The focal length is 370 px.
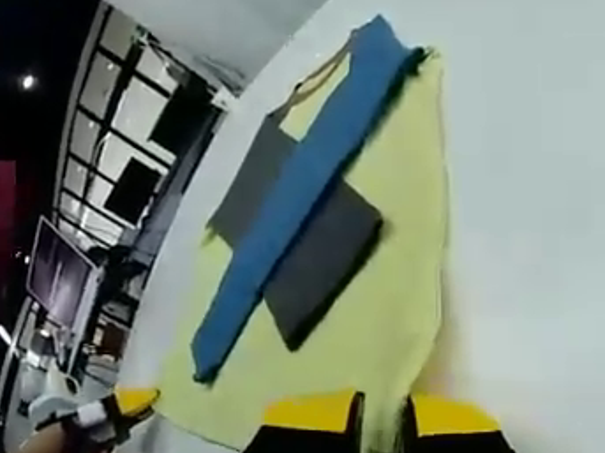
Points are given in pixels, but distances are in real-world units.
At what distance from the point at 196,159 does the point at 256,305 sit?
2.527 m

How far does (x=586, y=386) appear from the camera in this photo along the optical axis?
0.075 metres

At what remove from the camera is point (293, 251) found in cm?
26.0

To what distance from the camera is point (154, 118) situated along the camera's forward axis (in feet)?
13.597

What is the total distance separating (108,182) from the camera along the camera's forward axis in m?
5.076

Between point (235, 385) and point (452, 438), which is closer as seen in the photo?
point (452, 438)

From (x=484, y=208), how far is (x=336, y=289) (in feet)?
0.292

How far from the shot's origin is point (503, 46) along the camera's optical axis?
182 mm

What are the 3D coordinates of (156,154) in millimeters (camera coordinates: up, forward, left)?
(922, 4580, 1945)

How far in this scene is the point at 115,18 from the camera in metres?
3.173

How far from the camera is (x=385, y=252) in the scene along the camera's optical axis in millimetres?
178

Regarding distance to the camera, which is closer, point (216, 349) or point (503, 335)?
point (503, 335)

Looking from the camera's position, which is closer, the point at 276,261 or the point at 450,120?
the point at 450,120

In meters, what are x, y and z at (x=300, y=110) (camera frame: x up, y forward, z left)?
(0.145, 0.454, 0.005)

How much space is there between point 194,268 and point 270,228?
26.0 centimetres

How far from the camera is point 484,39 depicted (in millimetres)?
202

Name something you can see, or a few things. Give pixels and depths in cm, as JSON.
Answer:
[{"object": "blue strip", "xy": [297, 196], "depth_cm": 29.2}]

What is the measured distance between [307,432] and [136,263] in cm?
350.2
